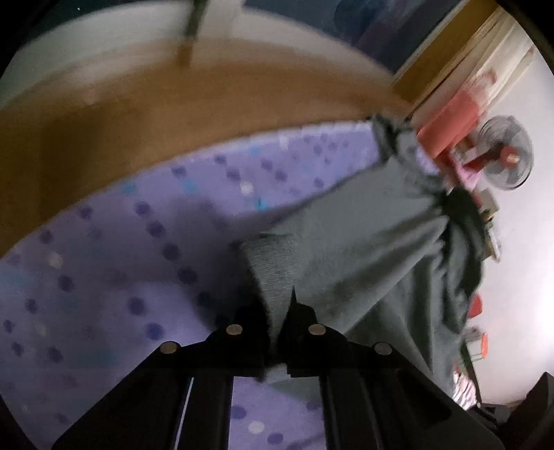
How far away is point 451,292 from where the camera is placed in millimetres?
246

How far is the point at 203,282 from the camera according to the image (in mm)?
130

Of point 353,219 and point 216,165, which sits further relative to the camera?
point 353,219

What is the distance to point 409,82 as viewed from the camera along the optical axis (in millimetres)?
484

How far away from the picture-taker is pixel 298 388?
0.122m

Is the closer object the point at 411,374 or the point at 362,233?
the point at 411,374

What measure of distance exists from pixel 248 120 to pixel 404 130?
1.480 ft

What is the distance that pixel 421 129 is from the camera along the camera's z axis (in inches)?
26.25

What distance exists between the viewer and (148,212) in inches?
5.18

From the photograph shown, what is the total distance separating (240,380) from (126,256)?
10.8 centimetres

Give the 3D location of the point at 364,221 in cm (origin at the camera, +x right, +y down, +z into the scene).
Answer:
(9.4, -1.4, 21.5)

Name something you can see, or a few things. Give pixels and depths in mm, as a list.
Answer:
- purple dotted sheet (103, 270): 102 mm

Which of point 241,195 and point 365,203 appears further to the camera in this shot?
point 365,203

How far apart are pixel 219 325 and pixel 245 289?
0.101ft

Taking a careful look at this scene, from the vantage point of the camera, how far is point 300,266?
0.162 m

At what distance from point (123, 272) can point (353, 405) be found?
0.451ft

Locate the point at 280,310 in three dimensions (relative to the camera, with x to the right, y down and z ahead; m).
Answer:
(0.002, 0.034, 0.091)

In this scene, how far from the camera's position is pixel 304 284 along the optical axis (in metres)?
0.157
